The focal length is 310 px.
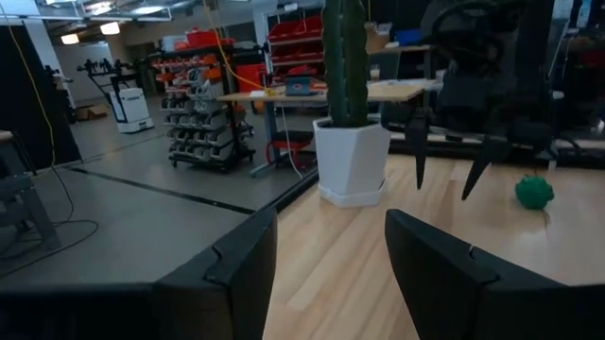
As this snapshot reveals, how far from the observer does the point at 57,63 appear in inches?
201.12

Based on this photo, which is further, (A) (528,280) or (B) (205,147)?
(B) (205,147)

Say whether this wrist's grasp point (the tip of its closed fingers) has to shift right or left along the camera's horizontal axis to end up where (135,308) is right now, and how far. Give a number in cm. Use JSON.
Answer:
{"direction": "left", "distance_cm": 3.0}

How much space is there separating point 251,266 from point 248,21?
568.8 cm

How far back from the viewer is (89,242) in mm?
2257

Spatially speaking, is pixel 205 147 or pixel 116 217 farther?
pixel 205 147

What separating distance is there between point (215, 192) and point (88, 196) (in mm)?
1357

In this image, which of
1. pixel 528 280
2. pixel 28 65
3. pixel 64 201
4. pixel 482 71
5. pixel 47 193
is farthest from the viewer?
pixel 28 65

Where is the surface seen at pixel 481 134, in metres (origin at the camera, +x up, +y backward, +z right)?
(0.046, -0.365, 0.212)

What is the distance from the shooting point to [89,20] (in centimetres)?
525.9

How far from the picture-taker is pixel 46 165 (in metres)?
3.863

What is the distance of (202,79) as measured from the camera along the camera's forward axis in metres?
2.964

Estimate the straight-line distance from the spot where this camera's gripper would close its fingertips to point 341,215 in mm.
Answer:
413

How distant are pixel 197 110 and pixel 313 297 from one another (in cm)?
312.2

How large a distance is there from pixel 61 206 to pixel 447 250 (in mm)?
3734

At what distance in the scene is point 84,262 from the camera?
2013 mm

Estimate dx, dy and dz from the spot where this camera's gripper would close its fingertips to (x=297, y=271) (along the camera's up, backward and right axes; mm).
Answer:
(-109, -288, -20)

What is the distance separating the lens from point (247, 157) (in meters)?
3.656

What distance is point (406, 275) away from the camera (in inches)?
3.56

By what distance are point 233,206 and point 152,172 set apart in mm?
1601

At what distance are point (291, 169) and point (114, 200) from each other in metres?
1.746

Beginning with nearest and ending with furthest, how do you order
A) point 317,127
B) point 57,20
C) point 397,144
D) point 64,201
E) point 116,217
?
point 317,127 → point 397,144 → point 116,217 → point 64,201 → point 57,20

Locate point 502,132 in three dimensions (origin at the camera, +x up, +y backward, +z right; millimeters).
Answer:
(46, -348, 227)

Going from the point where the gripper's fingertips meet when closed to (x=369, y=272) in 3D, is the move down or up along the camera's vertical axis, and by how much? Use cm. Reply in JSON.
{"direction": "down", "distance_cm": 10.5}

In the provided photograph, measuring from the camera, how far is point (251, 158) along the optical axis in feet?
11.835

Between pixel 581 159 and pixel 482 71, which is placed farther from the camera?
pixel 581 159

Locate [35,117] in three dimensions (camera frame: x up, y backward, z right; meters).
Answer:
(0.678, -3.707, -3.299)
